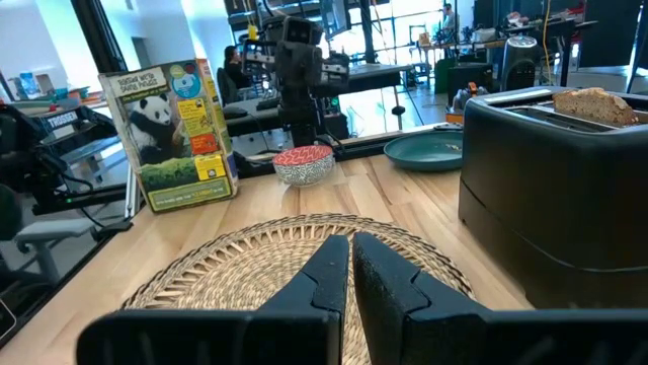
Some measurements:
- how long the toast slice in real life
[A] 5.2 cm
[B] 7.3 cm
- B
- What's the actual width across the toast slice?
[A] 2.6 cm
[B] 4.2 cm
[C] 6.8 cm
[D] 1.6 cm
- A
